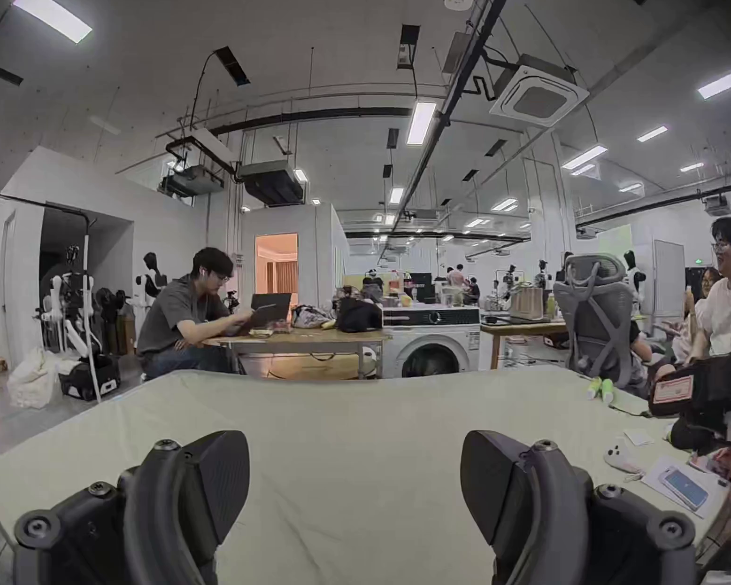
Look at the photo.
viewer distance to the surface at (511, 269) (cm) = 622.1
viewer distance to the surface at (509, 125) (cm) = 560.5
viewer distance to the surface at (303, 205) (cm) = 639.9
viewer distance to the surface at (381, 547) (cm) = 28.3
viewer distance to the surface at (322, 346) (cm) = 131.3
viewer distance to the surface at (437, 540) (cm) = 28.9
